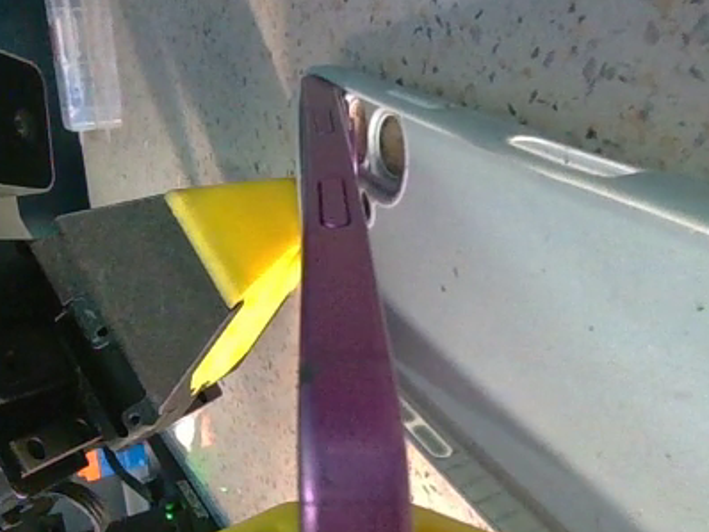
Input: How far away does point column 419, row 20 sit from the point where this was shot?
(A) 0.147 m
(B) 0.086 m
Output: A
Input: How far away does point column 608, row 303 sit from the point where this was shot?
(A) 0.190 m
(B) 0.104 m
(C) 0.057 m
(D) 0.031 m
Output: B
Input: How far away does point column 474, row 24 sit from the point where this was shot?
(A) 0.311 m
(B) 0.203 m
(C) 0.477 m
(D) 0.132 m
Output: D
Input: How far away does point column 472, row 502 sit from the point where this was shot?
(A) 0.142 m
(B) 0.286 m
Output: A
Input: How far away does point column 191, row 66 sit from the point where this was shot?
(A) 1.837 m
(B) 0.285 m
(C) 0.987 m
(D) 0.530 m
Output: B
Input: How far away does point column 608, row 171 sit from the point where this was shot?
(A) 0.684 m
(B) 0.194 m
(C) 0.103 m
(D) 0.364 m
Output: C
